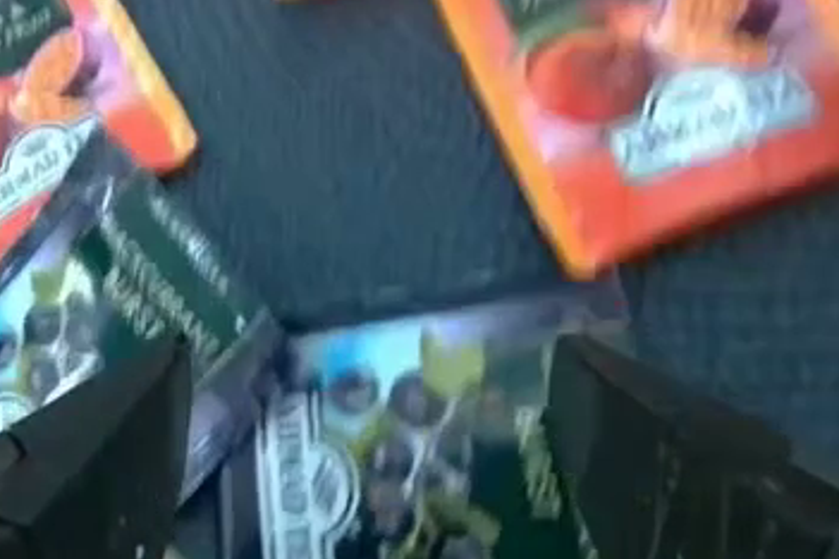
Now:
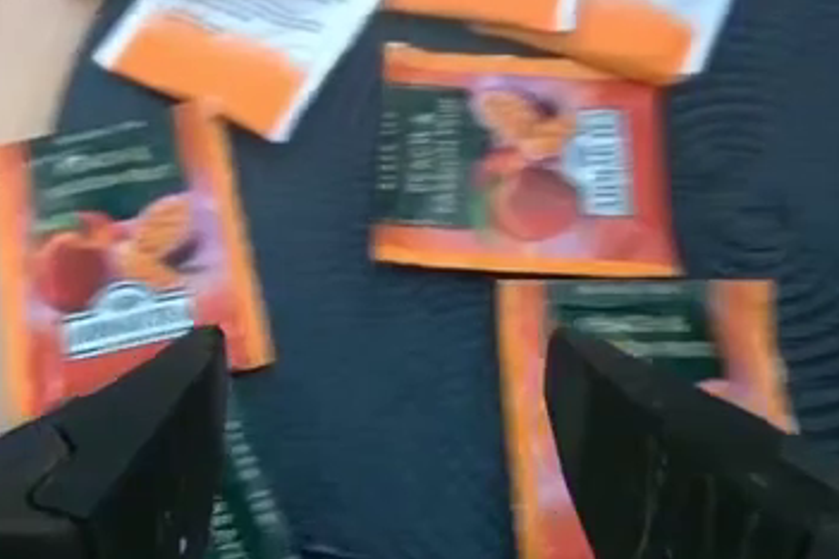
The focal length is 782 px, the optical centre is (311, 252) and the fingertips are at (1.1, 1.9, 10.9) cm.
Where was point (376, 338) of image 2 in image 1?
[306, 78]
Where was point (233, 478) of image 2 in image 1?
[185, 270]
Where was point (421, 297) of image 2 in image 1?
[346, 20]
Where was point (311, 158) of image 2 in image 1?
out of view
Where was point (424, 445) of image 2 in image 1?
[396, 164]
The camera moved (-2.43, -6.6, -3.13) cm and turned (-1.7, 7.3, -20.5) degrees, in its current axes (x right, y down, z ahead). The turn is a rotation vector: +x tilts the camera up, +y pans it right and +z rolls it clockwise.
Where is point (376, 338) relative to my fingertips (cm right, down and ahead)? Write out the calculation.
Same point in image 1: (306, 78)
Lens distortion: small
Corrected for the turn = (306, 78) rotated by (1.7, -7.3, 20.5) degrees = (274, 45)
Parallax in y = 45 - 338 = -293 px
Pixels from centre = 45 - 252 = -207 px
Depth = (focal length * move down - pixels from centre * move ahead) / parallax = (782 * (-6.6) - (-207) * (-3.13)) / (-293) = (-5161.2 - 647.91) / (-293) = -5809.11 / (-293) = 19.8 cm
Right of the camera = (x - centre x) * depth / focal length = (376 - 311) * 19.8 / 782 = 1.6 cm
Down from the camera = (y - centre y) * depth / focal length = (338 - 252) * 19.8 / 782 = 2.2 cm
From the fingertips = (right, down, depth) - fingertips = (1.6, 2.2, 19.8) - (1.1, 1.9, 10.9) = (0.5, 0.3, 8.9) cm
If I closed now, would that point be between the fingertips? no
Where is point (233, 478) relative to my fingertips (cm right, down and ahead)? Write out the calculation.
Same point in image 1: (185, 270)
Lens distortion: small
Corrected for the turn = (185, 270) rotated by (1.7, -7.3, 20.5) degrees = (88, 183)
Parallax in y = 183 - 478 = -295 px
Pixels from centre = 183 - 252 = -69 px
Depth = (focal length * move down - pixels from centre * move ahead) / parallax = (782 * (-6.6) - (-69) * (-3.13)) / (-295) = (-5161.2 - 215.97) / (-295) = -5377.17 / (-295) = 18.2 cm
Right of the camera = (x - centre x) * depth / focal length = (233 - 311) * 18.2 / 782 = -1.8 cm
Down from the camera = (y - centre y) * depth / focal length = (478 - 252) * 18.2 / 782 = 5.3 cm
From the fingertips = (right, down, depth) - fingertips = (-1.8, 5.3, 18.2) - (1.1, 1.9, 10.9) = (-2.9, 3.4, 7.3) cm
If I closed now, would that point be between the fingertips? no
